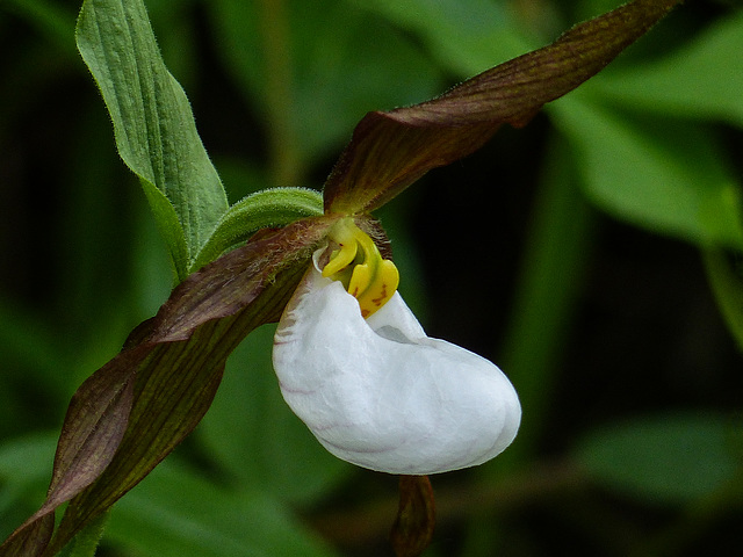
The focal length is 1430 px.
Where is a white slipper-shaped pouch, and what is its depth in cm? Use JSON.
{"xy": [389, 384], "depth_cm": 13.4}
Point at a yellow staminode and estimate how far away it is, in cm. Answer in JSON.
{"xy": [361, 267], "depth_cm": 14.6}
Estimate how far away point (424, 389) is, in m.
0.13
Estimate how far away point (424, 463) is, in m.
0.13
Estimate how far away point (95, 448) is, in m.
0.14
